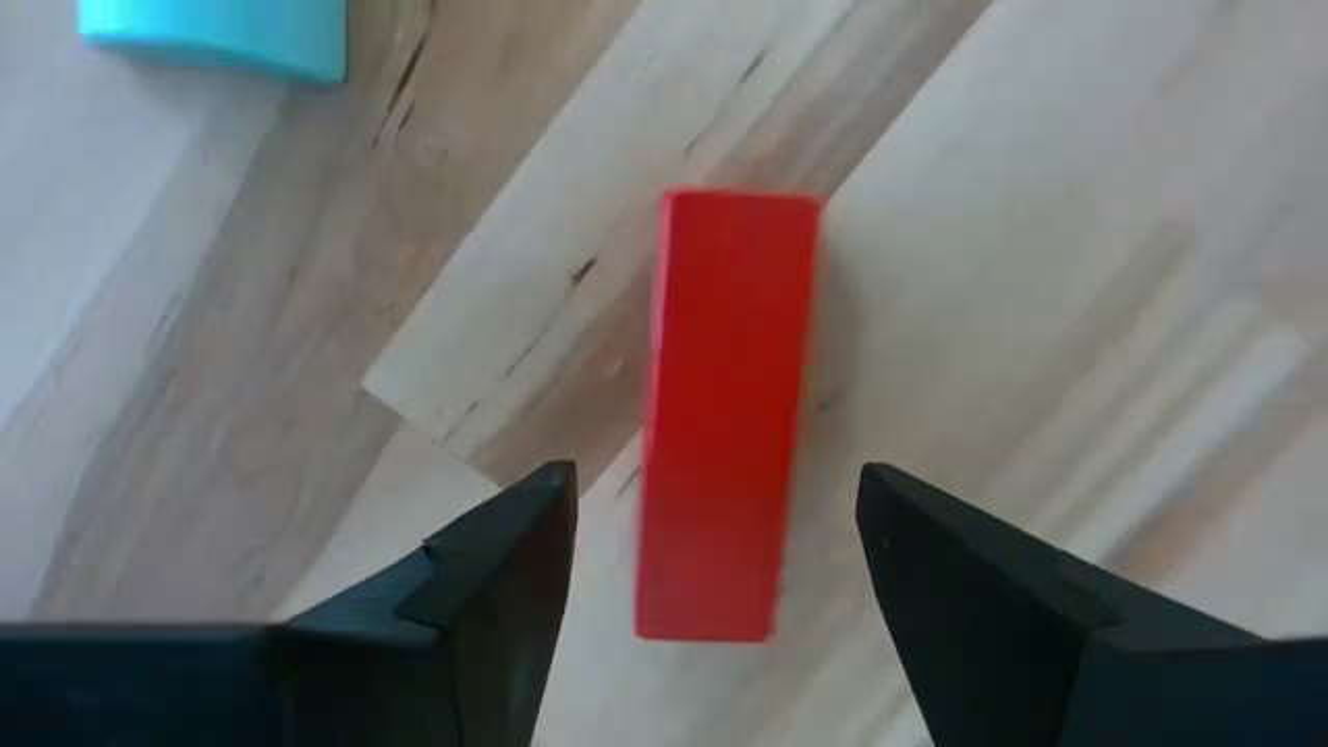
the flat-lying red bar span across - 0.9 inches.
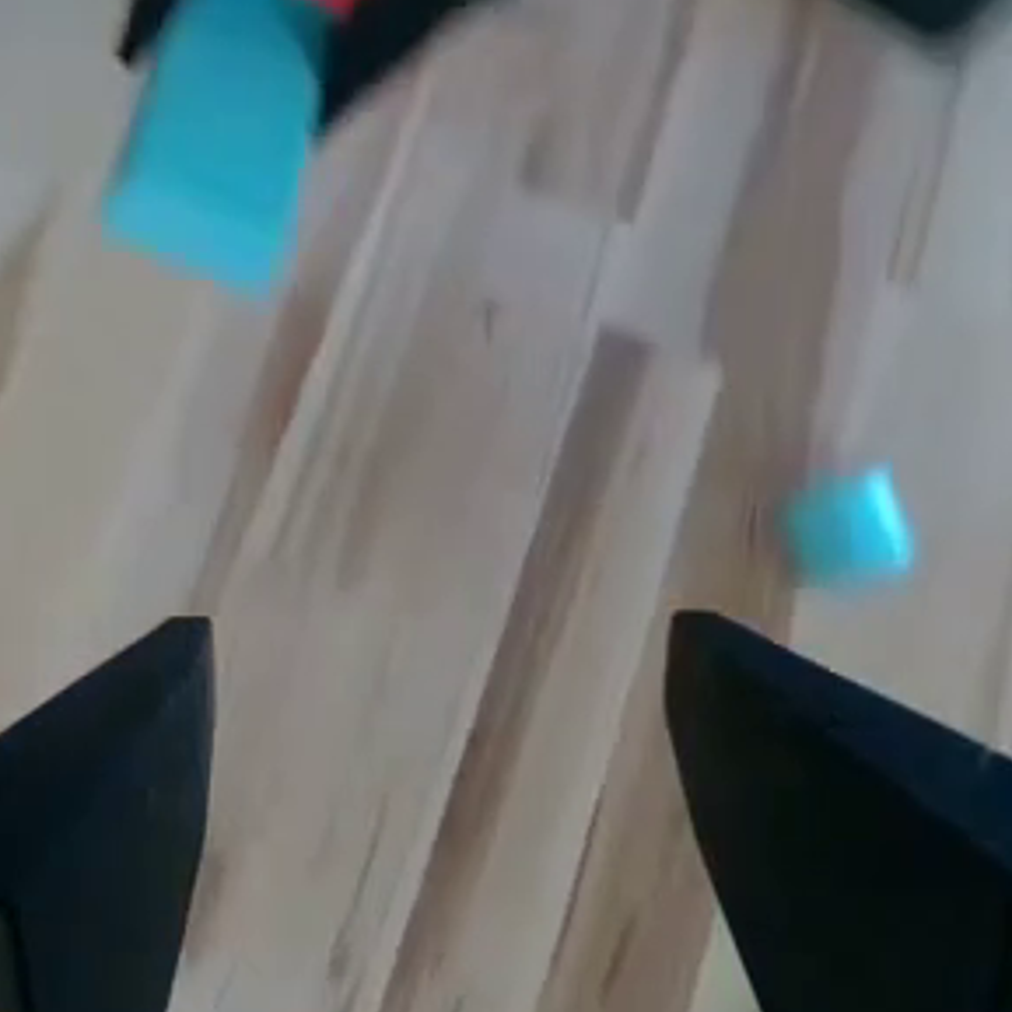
the small teal cube span across - 1.4 inches.
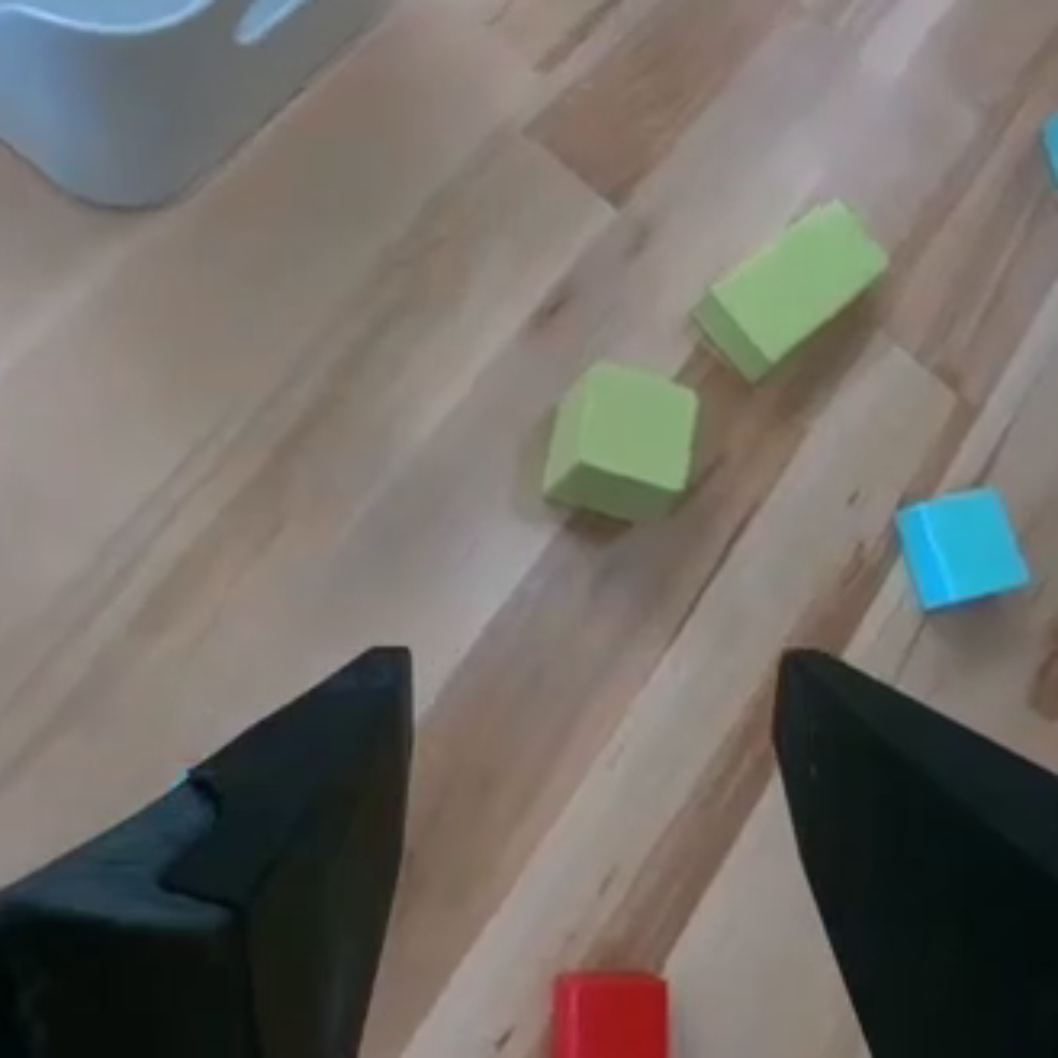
the teal cube span across - 1.4 inches.
